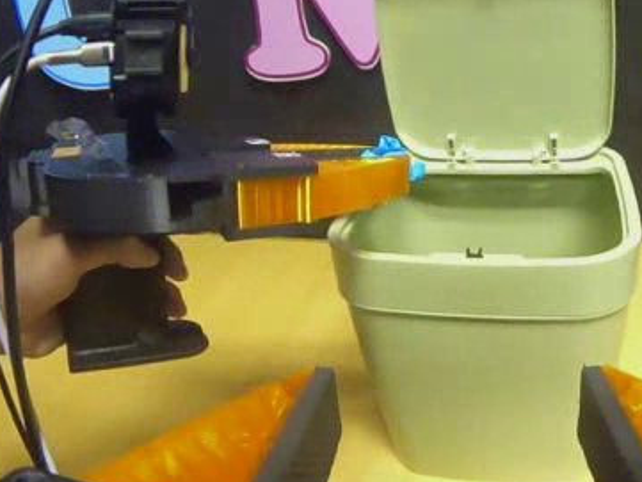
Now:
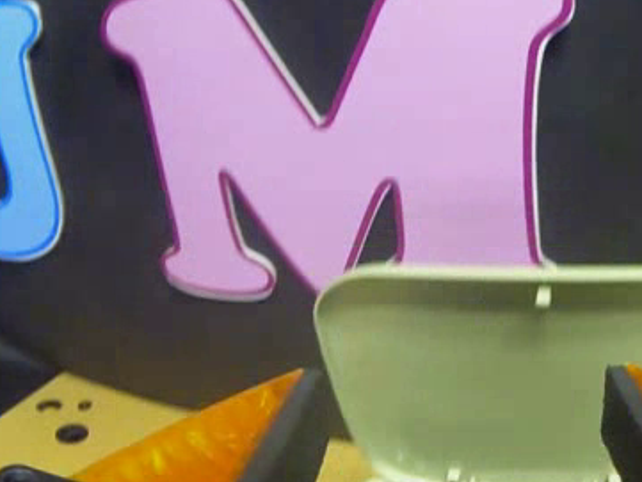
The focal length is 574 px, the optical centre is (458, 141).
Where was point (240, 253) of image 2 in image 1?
[306, 40]
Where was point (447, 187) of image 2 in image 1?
out of view
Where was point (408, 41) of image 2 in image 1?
out of view
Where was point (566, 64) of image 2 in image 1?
out of view
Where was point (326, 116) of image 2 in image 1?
out of view
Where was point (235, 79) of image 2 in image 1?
out of view
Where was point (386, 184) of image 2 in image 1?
out of view
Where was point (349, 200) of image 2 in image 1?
out of view
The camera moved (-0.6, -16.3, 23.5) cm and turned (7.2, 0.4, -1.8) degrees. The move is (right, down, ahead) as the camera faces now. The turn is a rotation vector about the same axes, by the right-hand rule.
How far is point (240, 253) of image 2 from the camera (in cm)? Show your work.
Match in image 1: (306, 40)
Lens distortion: too large to triangulate
Depth ≈ 44.7 cm
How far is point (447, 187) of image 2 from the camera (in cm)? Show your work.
Match in image 1: out of view, so can't triangulate
Depth ≈ 40.3 cm
